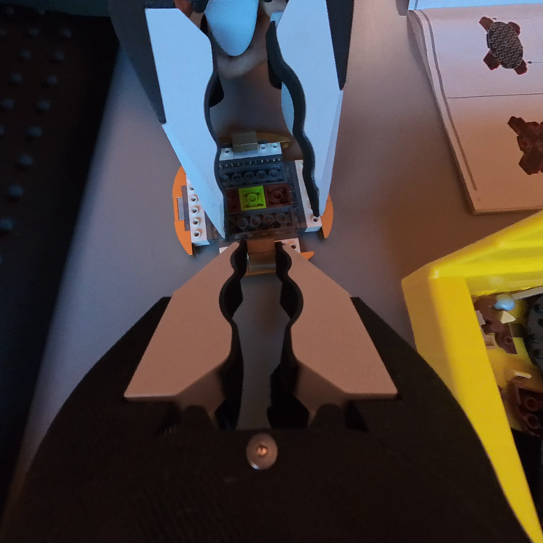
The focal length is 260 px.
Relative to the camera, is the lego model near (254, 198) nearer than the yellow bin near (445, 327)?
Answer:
No.
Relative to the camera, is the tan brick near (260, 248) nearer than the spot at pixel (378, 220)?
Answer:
Yes.
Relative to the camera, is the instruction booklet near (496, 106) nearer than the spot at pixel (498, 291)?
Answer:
No.
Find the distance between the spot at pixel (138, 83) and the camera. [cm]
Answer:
~20.1 cm.
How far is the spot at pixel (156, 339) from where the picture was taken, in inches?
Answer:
~3.1 in.
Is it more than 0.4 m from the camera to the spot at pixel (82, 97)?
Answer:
No.
